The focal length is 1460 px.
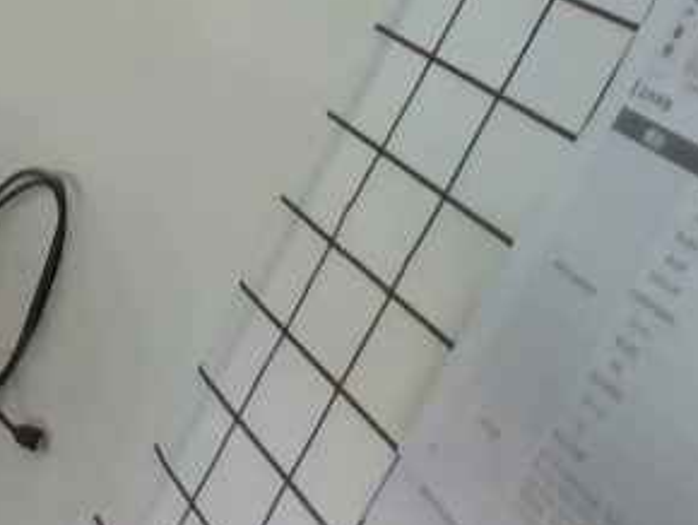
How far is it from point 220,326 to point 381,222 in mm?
104

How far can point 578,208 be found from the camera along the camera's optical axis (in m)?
0.45

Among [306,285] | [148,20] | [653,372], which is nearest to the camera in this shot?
[653,372]

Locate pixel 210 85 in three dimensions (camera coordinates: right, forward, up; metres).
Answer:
(-0.065, 0.690, 0.083)

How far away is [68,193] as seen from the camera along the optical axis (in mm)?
770

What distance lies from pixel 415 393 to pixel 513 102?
4.18 inches

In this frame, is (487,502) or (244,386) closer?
(487,502)

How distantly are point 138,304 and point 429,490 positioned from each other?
24.8 centimetres

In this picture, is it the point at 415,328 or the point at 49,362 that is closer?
the point at 415,328

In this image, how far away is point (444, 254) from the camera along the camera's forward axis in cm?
50.6

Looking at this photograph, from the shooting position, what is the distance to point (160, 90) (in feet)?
2.39

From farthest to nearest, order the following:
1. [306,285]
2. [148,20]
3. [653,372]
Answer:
[148,20] > [306,285] > [653,372]

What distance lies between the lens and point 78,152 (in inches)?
30.72

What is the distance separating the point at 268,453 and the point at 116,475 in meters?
0.12

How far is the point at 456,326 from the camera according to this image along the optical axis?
0.49 metres

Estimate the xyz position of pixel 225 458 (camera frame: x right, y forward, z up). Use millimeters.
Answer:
(-49, 574, -77)

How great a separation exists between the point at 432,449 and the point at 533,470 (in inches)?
1.87

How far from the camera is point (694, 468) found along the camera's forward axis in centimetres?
38.6

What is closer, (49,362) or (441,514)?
(441,514)

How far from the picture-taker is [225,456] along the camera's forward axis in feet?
1.89

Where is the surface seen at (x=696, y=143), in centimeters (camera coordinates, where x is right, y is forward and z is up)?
(10.2, 42.5, 3.5)

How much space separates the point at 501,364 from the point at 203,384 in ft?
0.61

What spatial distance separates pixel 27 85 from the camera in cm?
86.4
